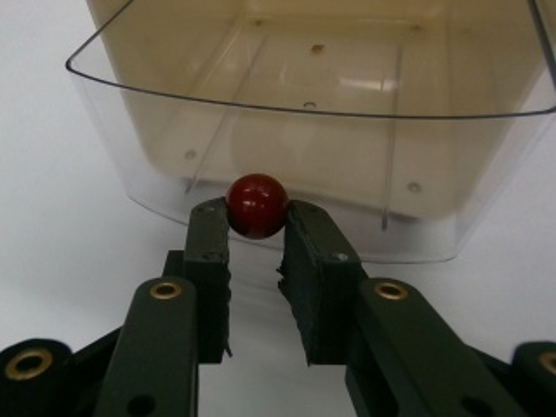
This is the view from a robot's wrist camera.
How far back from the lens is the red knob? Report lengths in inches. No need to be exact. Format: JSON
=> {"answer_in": 4}
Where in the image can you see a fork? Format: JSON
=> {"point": null}
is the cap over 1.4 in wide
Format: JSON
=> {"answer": null}
